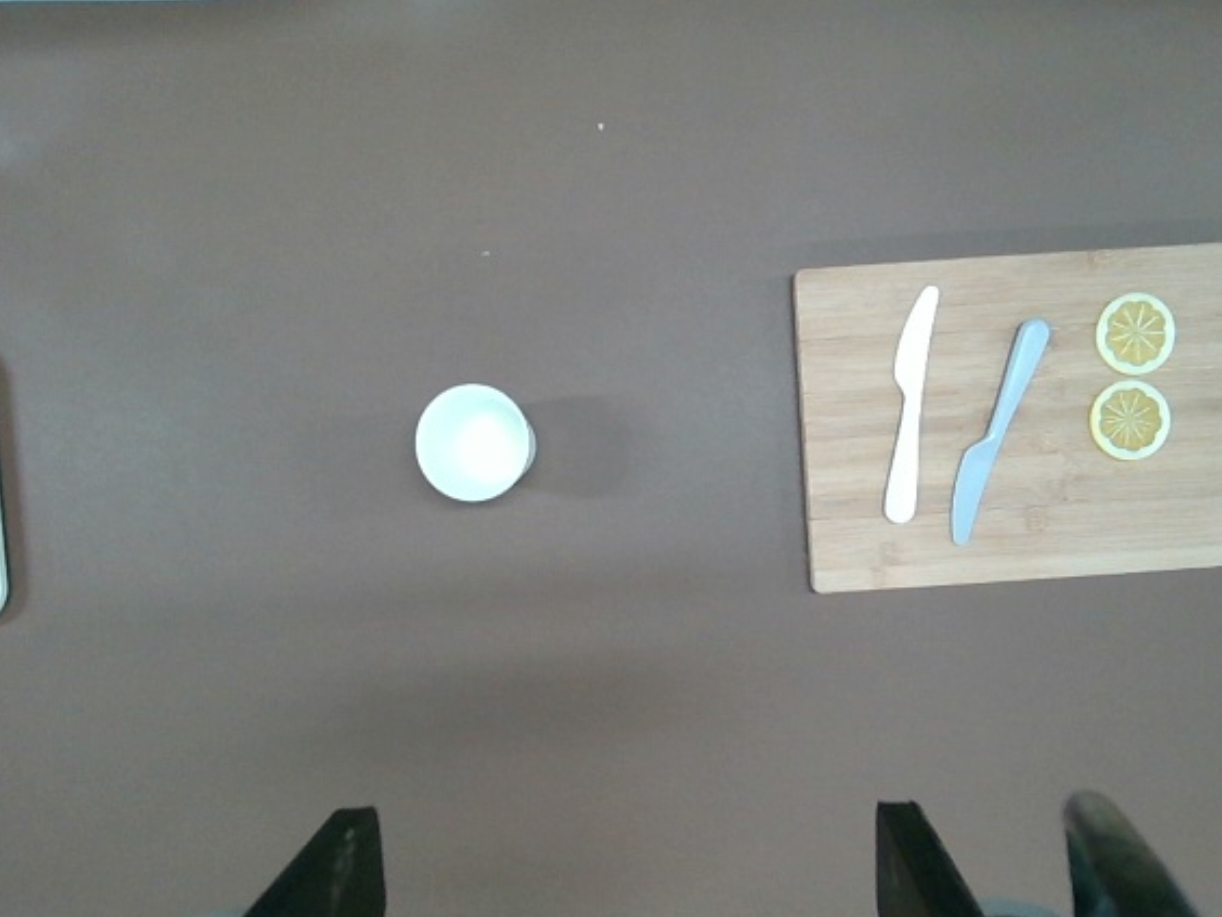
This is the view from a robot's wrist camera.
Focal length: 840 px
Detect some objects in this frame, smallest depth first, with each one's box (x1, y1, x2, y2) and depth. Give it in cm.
white cup: [416, 384, 535, 503], 56.7 cm
blue knife: [951, 319, 1051, 546], 61.8 cm
white knife: [884, 286, 940, 525], 62.1 cm
yellow lemon slice: [1096, 293, 1176, 375], 62.1 cm
yellow lemon slice: [1090, 379, 1170, 462], 62.5 cm

